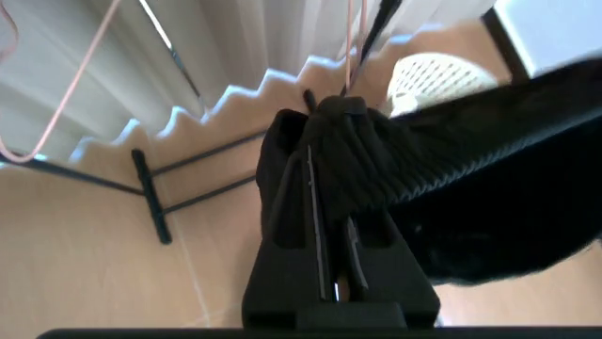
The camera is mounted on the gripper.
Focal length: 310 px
Distance to point [484, 20] exceeds distance to point [40, 104] by how much? Answer in a sentence. Taking point [40, 104] as the reference, point [484, 20] is farther away by 0.655 metres.
Please estimate how far point [161, 57] lies from point [158, 67]. Answer in a sentence. The straight-line distance between point [161, 57] and point [158, 67] is 0.071 metres.
what is the distance from camera to point [71, 129] minus the distance to point [158, 67]
Answer in a sentence. Point [71, 129] is more remote from the camera than point [158, 67] by 0.179 metres.
What is the distance between the camera and point [161, 57]? Answer in a sentence. The camera sees point [161, 57] at a depth of 0.817 metres.
How far is point [56, 258] from where the picture was taken? Answer in a sentence. Point [56, 258] sits 1.156 metres from the camera.
what depth is point [211, 84] at
Answer in a sentence. The distance from the camera to point [211, 84] comes out to 1.145 metres.
